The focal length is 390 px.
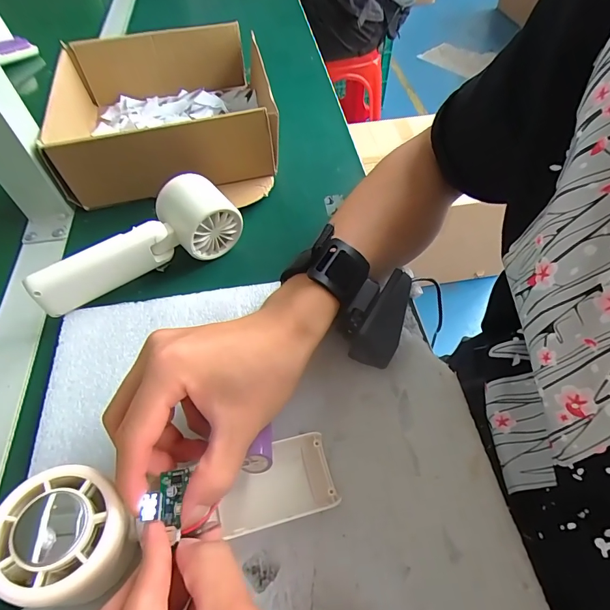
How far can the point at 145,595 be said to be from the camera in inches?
6.07

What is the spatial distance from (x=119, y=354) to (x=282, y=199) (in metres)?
0.209

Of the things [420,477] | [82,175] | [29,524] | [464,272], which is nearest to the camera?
[29,524]

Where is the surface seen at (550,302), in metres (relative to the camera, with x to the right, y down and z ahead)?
(0.132, -0.002, 0.211)

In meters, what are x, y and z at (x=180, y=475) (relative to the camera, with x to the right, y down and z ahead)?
(-0.066, 0.090, 0.207)

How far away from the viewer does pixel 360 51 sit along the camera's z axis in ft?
3.909

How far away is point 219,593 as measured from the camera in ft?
0.509

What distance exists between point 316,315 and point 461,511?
13.9cm

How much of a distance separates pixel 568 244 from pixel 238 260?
0.265 metres

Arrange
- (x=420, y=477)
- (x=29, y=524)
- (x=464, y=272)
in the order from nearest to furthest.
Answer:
(x=29, y=524) < (x=420, y=477) < (x=464, y=272)

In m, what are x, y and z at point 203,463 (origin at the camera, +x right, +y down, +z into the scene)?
(-0.050, 0.077, 0.191)

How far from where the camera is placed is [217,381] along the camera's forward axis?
0.642 ft

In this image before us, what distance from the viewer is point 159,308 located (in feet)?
1.017

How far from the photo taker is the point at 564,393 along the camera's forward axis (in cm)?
21.2

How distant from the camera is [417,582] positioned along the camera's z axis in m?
0.208

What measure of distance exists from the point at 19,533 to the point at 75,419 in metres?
0.093

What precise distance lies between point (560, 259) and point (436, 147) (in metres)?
0.137

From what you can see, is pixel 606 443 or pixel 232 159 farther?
pixel 232 159

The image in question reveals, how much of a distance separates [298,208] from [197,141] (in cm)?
11.1

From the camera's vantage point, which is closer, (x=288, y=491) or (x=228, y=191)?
(x=288, y=491)

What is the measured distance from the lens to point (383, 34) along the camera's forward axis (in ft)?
3.879

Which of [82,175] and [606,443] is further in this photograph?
[82,175]

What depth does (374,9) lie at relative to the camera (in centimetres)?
110.3
